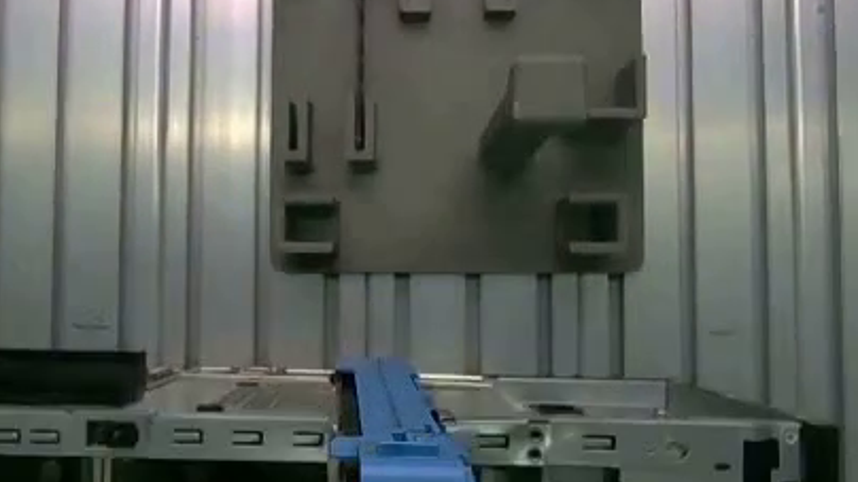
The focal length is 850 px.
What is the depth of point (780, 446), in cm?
30.0
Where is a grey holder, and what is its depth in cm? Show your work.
Pixel: (459, 62)
Opposite edges: (272, 77), (644, 77)
Span in pixels = 644 - 272 = 372 px
Physical span ~ 20.2 cm
Distance = focal length * physical span / span in pixels = 850 * 20.2 / 372 = 46.2 cm
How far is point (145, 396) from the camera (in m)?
0.354
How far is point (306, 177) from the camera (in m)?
0.478
